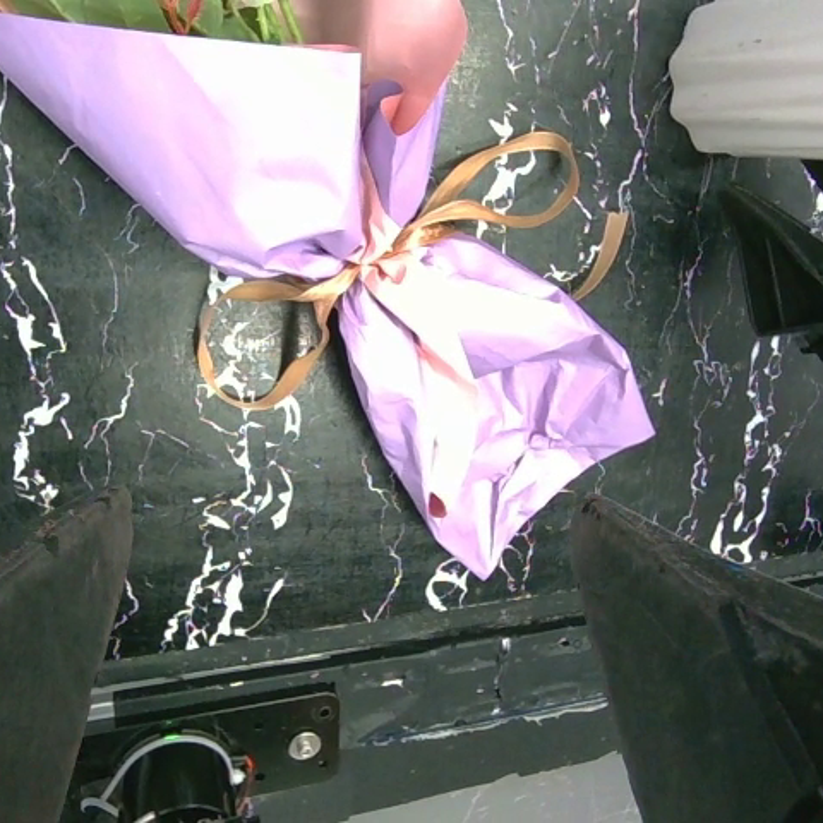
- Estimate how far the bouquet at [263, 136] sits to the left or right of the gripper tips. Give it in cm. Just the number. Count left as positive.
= 2.9
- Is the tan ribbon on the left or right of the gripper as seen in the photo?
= right
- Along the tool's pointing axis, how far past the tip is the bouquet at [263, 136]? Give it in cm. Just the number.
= 14.7
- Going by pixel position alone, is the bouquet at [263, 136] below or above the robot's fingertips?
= above
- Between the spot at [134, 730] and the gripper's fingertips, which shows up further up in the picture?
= the gripper's fingertips
